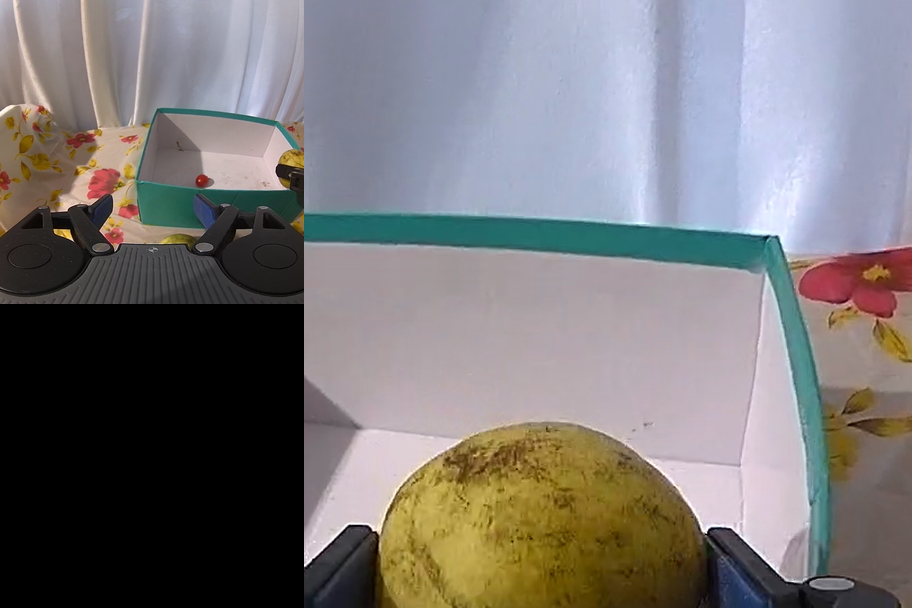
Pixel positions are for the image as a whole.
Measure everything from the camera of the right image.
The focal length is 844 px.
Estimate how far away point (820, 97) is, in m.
0.424
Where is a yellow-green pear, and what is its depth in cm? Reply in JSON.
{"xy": [538, 578], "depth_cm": 10.7}
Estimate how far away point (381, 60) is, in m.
0.424
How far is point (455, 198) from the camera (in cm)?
47.6
